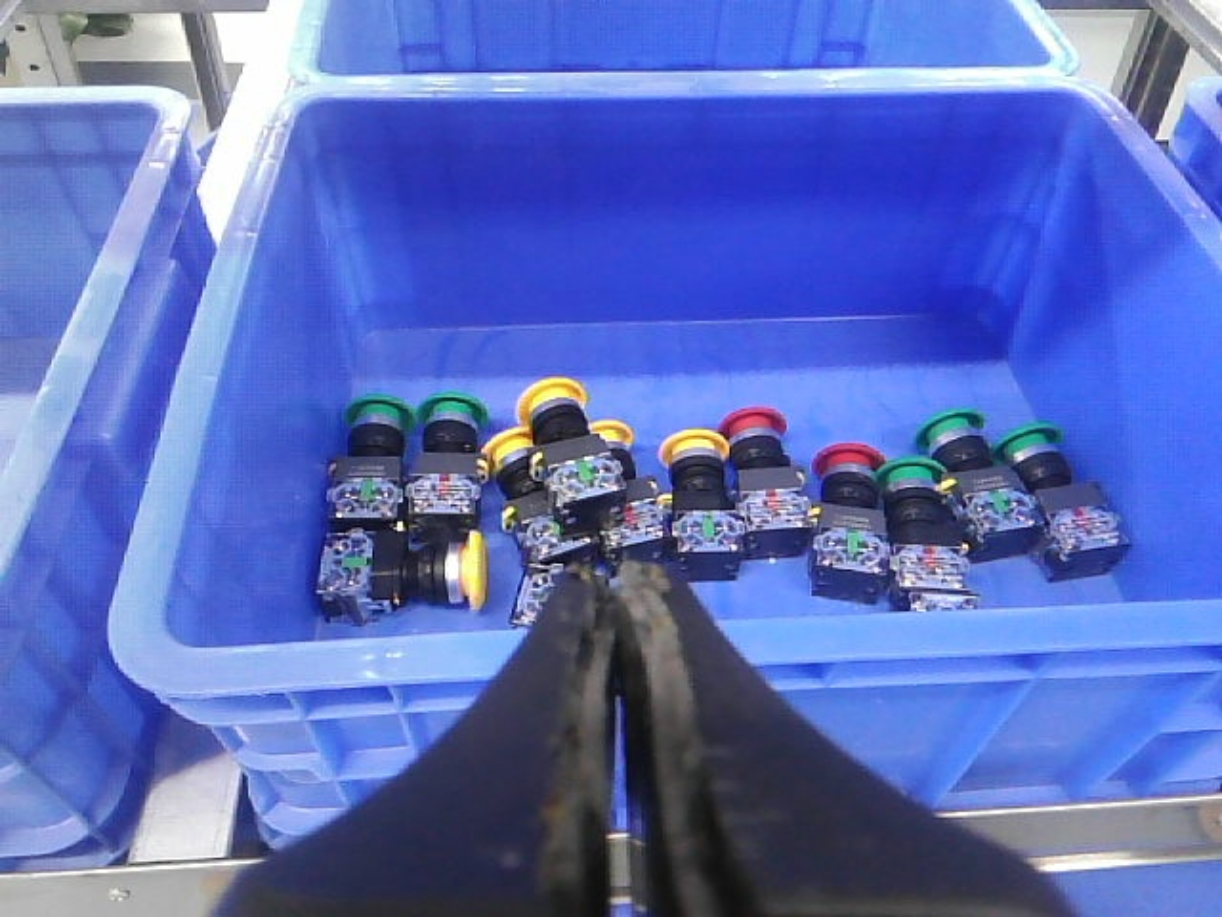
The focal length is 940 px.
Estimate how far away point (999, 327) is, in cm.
58.4
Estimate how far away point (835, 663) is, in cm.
27.9
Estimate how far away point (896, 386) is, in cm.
56.3
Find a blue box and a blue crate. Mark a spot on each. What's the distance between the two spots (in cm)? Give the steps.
Blue box: at (350, 37), depth ≈ 58.1 cm
Blue crate: at (65, 505), depth ≈ 33.0 cm
Offset across the image ≈ 26.5 cm
Depth offset = 58.1 - 33.0 = 25.1 cm
Total distance = sqrt(offset across the image^2 + depth offset^2) = sqrt(26.5^2 + 25.1^2) = 36.5 cm
